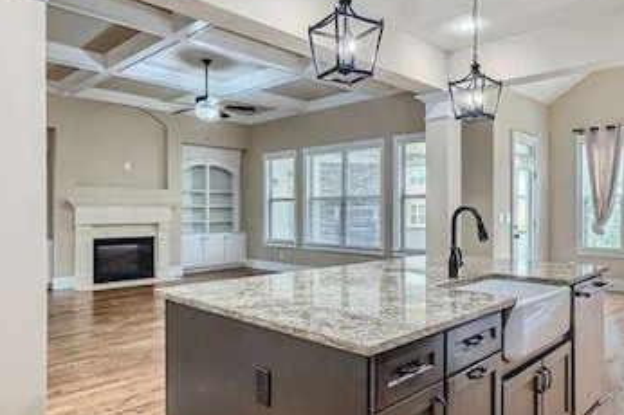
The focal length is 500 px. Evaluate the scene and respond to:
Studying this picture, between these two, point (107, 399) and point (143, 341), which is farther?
point (143, 341)

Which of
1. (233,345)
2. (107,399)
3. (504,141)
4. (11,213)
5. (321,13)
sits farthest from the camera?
(504,141)

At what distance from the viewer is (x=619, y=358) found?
13.1 feet

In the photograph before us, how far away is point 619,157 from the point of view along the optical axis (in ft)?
22.3

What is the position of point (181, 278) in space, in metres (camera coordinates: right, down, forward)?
(-2.28, 1.26, 9.01)

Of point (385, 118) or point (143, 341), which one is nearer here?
point (143, 341)

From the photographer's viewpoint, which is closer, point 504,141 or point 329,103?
point 504,141

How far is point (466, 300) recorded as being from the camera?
195cm

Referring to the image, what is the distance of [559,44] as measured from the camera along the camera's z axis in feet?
15.5

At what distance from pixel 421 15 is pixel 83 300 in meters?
5.51

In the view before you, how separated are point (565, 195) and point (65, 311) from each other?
7.02 m

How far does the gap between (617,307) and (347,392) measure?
580 cm

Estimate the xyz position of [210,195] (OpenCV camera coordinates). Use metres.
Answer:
(-1.97, -0.23, 10.06)

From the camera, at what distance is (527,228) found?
710 centimetres

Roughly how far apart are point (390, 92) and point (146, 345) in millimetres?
4945

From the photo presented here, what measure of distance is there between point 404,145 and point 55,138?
5.27 m

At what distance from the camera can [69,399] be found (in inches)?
131

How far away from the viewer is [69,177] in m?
7.94

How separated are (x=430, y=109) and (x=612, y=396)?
3466 mm

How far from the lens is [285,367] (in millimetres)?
1660

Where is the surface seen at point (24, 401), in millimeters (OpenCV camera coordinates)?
(-1333, 906, 2420)

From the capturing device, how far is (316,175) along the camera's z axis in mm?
9070

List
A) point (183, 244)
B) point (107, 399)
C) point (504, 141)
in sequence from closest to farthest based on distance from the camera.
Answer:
point (107, 399) < point (504, 141) < point (183, 244)
